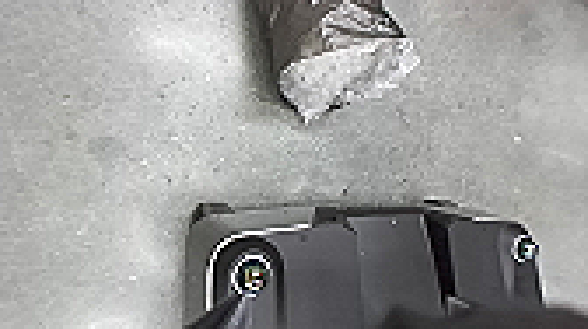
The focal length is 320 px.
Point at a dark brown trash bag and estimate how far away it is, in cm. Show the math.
Pixel: (323, 33)
Opposite edges: (275, 64), (394, 22)
Size in the image = √((394 − 275)² + (64 − 22)²) = 126 px
True size ≈ 23.5 cm
Depth = focal length × true size ÷ size in the image = 320 × 23.5 ÷ 126 = 59.7 cm
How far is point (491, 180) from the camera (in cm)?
103.9
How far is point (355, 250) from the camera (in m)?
0.500
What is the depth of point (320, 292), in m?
0.467
